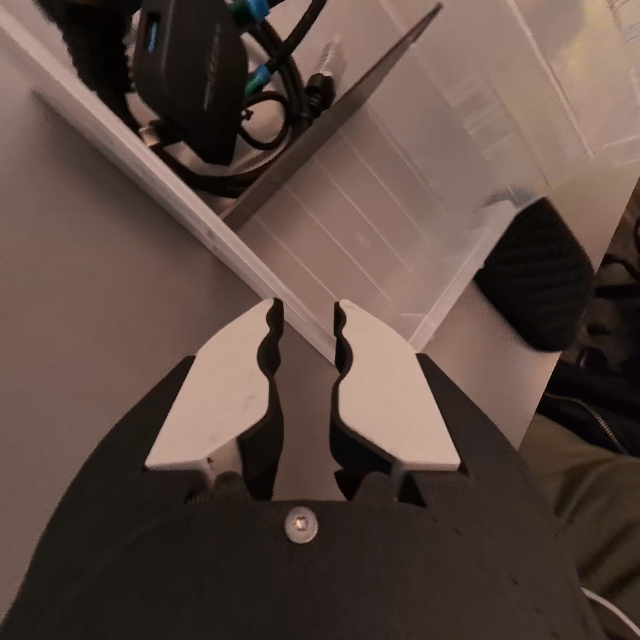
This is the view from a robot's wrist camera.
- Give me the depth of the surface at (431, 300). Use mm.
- From where the picture was taken, the surface at (431, 300) is about 217 millimeters away.
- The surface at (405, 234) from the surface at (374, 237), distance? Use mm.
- distance from the surface at (405, 234) to the surface at (374, 237) is roughly 32 millimeters
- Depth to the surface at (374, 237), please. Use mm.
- From the viewpoint of this photo, the surface at (374, 237) is 252 millimeters away.
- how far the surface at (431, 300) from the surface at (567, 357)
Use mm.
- The direct distance between the surface at (431, 300) and the surface at (567, 357) works out to 1791 millimeters.
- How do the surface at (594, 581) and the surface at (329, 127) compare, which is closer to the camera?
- In the comparison between the surface at (594, 581) and the surface at (329, 127), the closer to the camera is the surface at (329, 127).
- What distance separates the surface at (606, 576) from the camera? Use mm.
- From the lens, the surface at (606, 576) is about 268 millimeters away.
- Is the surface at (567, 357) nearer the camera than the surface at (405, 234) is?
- no
